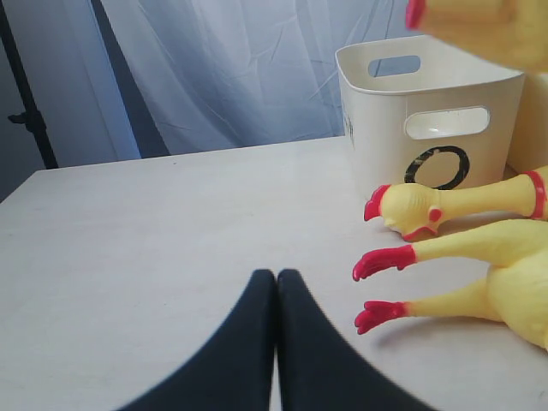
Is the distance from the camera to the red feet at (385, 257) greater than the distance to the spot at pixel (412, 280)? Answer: no
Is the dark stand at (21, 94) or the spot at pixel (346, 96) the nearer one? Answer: The spot at pixel (346, 96) is in front.
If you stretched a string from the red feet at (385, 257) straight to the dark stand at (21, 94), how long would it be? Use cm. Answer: That's roughly 72.6 cm.
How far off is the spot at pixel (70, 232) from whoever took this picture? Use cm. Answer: It's roughly 53.2 cm from the lens.
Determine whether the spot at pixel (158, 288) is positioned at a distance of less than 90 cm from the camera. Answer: yes
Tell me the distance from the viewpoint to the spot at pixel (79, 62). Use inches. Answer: Somewhere near 39.0 in.
